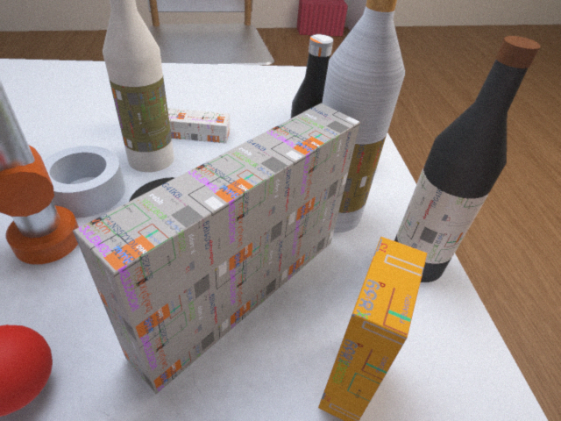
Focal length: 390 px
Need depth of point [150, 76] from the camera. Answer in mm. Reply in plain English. Around 551 mm.
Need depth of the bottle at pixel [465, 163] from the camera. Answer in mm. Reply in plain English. Around 400 mm.
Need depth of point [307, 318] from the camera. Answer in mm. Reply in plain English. Around 473 mm.
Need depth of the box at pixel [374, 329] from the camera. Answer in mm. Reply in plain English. Around 279 mm.
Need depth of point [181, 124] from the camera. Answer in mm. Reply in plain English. Around 703 mm.
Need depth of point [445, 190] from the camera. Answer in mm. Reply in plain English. Around 427 mm.
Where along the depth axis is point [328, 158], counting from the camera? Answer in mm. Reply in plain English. That's 416 mm.
